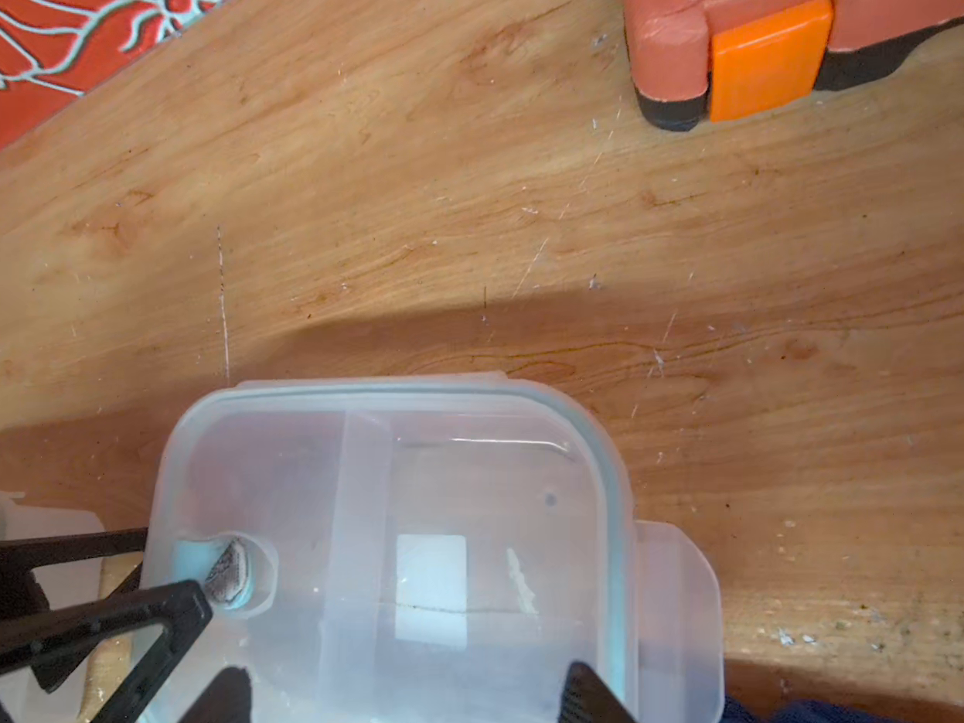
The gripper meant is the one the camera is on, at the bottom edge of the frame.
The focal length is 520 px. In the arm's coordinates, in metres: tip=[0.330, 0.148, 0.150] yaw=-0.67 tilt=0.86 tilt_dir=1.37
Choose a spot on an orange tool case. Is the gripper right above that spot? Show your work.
Orange tool case: at (754, 25)
Where the gripper would land: (561, 620)
Error right in the image ≈ 0.090 m
Error up in the image ≈ 0.191 m
Image right, in the arm's axes = (cos(yaw), sin(yaw)) = (cos(-0.67), sin(-0.67)) = (0.784, -0.621)
Image up, in the arm's axes = (-sin(yaw), cos(yaw)) = (0.621, 0.784)
Move = error right × image right + error up × image up = 0.090 × (0.784, -0.621) + 0.191 × (0.621, 0.784) = (0.189, 0.094) m
Target = tip + move = (0.330, 0.148) + (0.189, 0.094) = (0.519, 0.242) m
Distance to move = √(0.189² + 0.094²) = 0.211 m
Lined up (within 0.02 m)? 0.211 ≥ 0.02, so no
